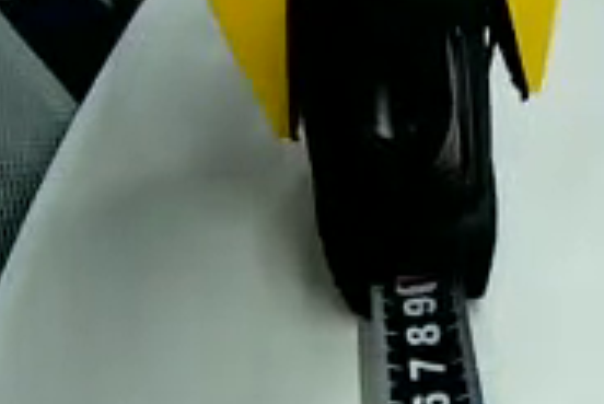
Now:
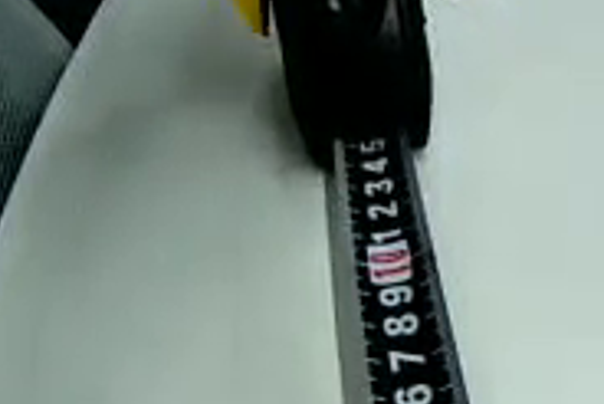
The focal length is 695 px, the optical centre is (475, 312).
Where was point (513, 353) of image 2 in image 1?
out of view
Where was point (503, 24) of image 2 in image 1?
[569, 122]
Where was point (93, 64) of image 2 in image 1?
[97, 129]
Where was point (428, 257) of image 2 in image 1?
out of view
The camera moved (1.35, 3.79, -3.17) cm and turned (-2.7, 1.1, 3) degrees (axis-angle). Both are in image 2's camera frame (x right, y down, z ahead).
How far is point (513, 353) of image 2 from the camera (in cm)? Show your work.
In image 1: out of view, so can't triangulate
Depth ≈ 17.0 cm
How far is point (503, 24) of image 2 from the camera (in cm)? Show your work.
In image 1: (569, 122)
Lens distortion: too large to triangulate
Depth ≈ 27.0 cm
